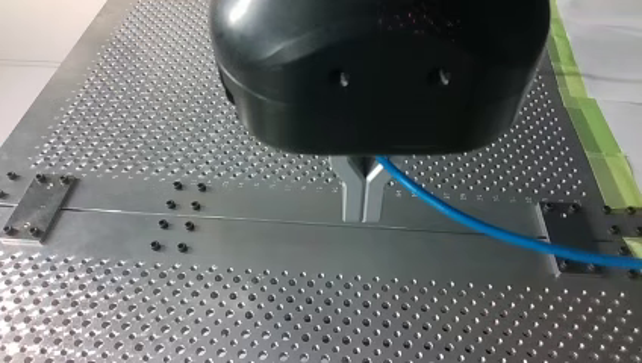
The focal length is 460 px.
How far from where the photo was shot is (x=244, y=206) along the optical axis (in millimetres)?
558

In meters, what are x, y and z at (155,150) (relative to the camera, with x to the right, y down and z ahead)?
(-0.229, -0.061, 0.618)

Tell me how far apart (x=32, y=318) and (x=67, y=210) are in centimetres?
13.7

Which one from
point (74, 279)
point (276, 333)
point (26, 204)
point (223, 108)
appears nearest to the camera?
point (276, 333)

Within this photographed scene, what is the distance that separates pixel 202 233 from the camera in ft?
1.745

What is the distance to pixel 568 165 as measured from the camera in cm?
60.8

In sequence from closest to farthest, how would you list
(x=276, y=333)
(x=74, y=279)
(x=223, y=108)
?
(x=276, y=333)
(x=74, y=279)
(x=223, y=108)

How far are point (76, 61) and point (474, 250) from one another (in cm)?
67.0

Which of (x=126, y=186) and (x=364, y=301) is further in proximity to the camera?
(x=126, y=186)

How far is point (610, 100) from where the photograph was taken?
69.9 cm

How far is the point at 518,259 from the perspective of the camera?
0.516 m

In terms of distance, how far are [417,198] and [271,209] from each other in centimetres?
18.0

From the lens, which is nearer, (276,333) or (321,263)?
(276,333)

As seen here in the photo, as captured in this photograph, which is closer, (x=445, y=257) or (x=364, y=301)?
(x=364, y=301)

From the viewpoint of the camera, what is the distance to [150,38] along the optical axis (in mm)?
788

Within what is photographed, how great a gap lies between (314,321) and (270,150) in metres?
0.253

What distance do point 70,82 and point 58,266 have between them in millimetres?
340

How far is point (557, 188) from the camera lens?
1.918 feet

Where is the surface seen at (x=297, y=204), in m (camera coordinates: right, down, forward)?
(-0.035, 0.011, 0.562)

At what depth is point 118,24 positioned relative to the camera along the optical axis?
2.663 feet

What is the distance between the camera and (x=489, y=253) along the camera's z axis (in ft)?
1.707

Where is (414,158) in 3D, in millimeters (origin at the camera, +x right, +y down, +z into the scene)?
(117, -51, 614)

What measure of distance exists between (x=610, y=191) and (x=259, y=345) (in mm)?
468
